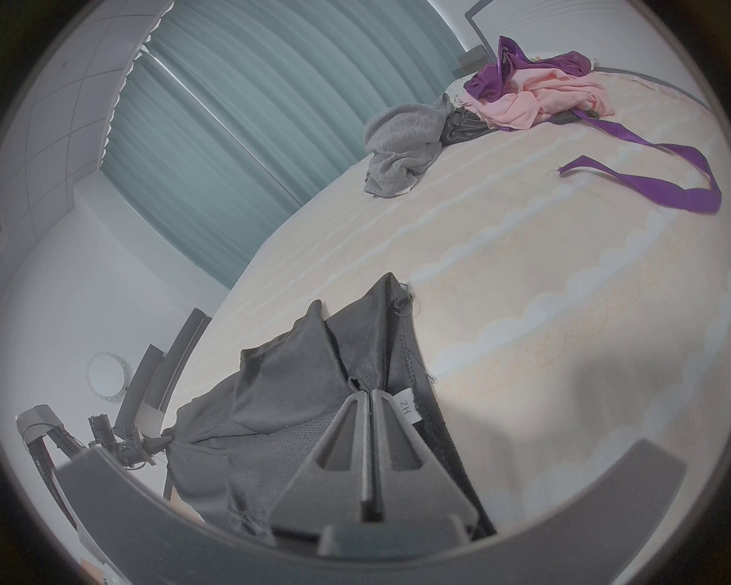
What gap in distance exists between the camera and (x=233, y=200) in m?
1.515

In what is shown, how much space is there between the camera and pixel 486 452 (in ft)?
0.208

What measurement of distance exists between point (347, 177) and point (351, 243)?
70.8 centimetres

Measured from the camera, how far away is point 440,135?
310mm

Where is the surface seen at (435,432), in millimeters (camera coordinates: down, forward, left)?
(69, 83, -35)

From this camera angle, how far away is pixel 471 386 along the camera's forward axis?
0.087 m

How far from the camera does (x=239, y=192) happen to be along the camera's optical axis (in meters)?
1.471

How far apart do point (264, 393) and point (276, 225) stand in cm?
184.6

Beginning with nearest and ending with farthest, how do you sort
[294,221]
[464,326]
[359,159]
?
[464,326]
[294,221]
[359,159]

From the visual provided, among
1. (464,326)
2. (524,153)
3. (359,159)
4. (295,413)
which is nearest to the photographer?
(464,326)

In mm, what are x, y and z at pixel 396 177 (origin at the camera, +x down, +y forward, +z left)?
(-168, 263, -46)

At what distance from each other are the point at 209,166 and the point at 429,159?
1.967 meters

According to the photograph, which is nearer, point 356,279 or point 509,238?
point 509,238

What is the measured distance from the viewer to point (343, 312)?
0.544 feet

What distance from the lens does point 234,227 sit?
1.715 metres

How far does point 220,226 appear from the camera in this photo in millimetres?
1702

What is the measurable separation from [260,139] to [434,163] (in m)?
1.580

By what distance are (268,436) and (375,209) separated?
0.331 metres

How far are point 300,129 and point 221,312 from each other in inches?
52.51

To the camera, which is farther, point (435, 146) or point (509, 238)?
point (435, 146)

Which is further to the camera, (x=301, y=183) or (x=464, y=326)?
(x=301, y=183)

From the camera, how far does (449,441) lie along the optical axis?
77mm

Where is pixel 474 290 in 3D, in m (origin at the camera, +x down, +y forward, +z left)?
(-0.002, 0.119, -0.071)
